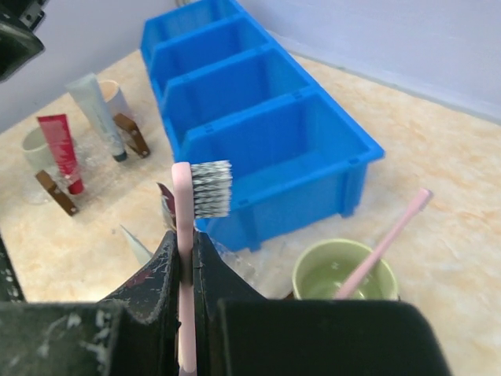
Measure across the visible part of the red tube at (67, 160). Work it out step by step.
True size ~ 14.4 cm
Opposite edges: (51, 115), (80, 193)
Size in the image = sqrt((80 - 51)**2 + (193 - 115)**2) = 83 px
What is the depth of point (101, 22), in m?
0.92
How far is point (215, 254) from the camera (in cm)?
11.3
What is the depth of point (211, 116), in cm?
64.8
